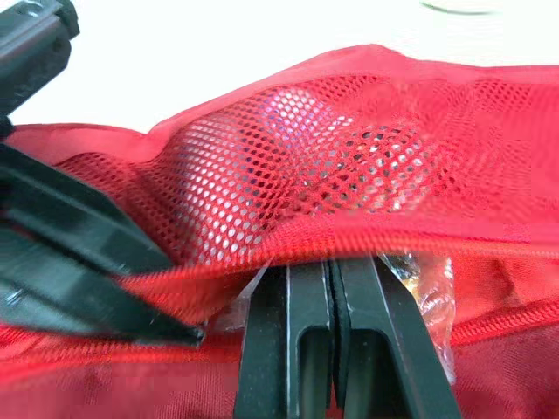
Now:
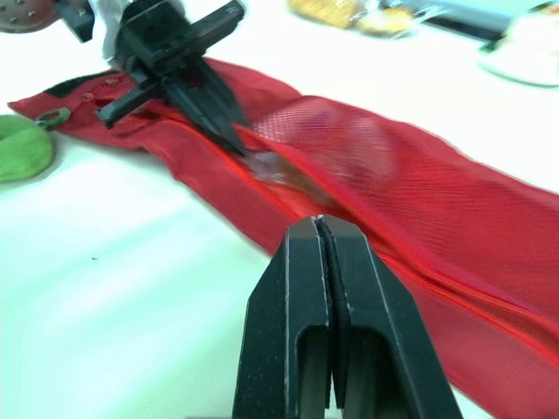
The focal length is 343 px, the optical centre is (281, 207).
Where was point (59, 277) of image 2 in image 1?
out of view
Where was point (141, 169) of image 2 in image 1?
out of view
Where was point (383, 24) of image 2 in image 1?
out of view
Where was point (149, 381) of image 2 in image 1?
out of view
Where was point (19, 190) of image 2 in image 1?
out of view
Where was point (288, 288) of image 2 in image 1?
on the gripper
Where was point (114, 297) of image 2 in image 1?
out of view
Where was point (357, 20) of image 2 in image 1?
out of view
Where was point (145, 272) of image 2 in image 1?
out of view
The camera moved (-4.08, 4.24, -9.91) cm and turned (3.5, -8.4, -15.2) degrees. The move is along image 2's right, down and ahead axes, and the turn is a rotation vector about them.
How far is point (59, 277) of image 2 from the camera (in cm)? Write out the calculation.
Match in image 1: out of view, so can't triangulate
Depth by eye ≈ 16.0 cm
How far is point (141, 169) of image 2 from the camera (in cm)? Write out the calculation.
Match in image 1: out of view, so can't triangulate
Depth by eye ≈ 22.3 cm
